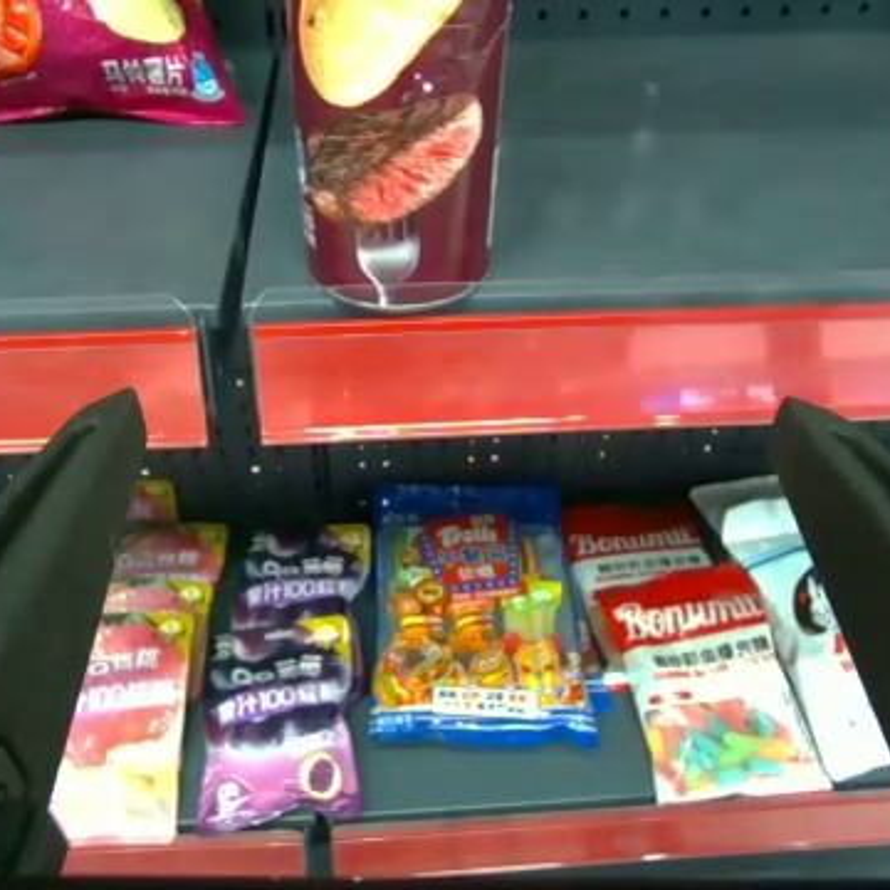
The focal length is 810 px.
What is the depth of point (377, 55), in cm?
21.6
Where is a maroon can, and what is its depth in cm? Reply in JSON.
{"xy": [399, 60], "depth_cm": 21.5}
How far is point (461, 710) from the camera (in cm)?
57.4
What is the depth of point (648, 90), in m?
0.433
